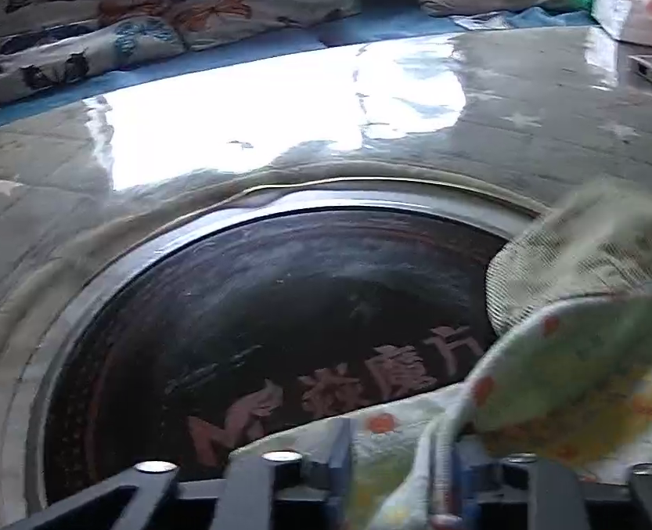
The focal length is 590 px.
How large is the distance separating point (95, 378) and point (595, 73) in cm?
45.2

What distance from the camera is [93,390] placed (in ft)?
0.682

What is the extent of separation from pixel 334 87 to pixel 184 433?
29.4 cm

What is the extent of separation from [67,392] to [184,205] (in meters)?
0.125

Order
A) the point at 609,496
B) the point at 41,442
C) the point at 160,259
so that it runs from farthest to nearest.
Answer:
1. the point at 160,259
2. the point at 41,442
3. the point at 609,496

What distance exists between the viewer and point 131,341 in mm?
226

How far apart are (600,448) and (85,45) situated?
159.7 cm

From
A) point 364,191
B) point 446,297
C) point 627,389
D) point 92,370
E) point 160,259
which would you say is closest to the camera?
point 627,389

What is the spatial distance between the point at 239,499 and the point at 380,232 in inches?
7.97

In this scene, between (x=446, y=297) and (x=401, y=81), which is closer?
(x=446, y=297)

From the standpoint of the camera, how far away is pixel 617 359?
17.2 centimetres

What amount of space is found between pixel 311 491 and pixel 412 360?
0.400 feet

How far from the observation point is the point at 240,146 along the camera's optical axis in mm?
348

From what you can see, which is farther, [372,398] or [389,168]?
[389,168]

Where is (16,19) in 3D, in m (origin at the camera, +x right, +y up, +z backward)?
(-0.916, 0.711, -1.414)

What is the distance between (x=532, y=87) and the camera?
41.6 cm

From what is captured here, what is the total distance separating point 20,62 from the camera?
53.66 inches

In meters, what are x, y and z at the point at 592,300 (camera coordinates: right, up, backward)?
(0.087, -0.011, -0.177)

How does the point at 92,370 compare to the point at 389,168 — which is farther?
the point at 389,168

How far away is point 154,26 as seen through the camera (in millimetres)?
1506

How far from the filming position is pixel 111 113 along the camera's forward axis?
1.319 ft

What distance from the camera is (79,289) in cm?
25.2

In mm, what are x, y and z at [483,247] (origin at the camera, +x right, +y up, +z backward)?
(73, 8, -264)
